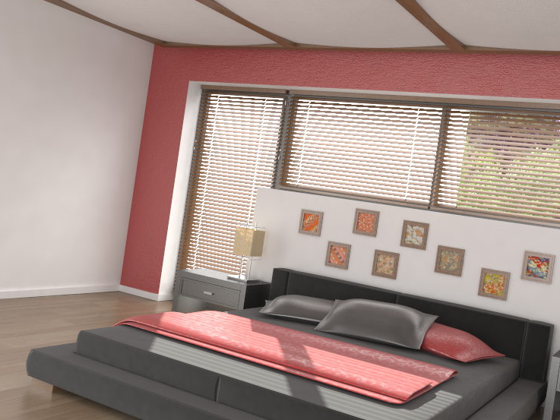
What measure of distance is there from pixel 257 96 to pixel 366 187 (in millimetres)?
1433

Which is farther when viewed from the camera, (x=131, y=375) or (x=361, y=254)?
(x=361, y=254)

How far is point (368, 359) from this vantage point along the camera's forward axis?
3682 mm

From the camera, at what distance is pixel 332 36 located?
15.6ft

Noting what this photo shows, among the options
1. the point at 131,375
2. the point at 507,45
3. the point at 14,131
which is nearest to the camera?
the point at 131,375

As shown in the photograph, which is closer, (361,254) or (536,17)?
(536,17)

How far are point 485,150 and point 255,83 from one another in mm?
2110

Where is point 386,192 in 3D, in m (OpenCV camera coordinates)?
(0.87, -0.14, 5.48)

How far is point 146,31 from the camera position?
5616 mm

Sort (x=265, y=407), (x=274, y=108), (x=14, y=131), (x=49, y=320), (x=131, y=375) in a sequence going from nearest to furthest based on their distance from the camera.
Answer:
(x=265, y=407) → (x=131, y=375) → (x=49, y=320) → (x=14, y=131) → (x=274, y=108)

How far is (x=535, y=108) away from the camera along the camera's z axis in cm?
493

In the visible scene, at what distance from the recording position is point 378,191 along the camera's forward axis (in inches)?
217

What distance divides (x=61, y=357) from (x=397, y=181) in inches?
119

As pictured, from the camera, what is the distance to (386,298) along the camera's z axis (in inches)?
194

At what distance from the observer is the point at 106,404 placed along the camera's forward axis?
3.24 meters

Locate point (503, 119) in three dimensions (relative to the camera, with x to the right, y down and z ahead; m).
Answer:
(1.68, -0.68, 5.02)

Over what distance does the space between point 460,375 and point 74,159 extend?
386 cm

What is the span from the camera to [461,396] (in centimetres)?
328

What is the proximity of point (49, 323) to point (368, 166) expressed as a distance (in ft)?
8.98

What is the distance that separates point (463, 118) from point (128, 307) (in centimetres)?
323

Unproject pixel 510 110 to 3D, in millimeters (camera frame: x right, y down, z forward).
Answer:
(1734, -747, 4995)

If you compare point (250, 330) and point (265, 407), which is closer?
point (265, 407)

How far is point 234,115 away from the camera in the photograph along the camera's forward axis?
20.7 ft
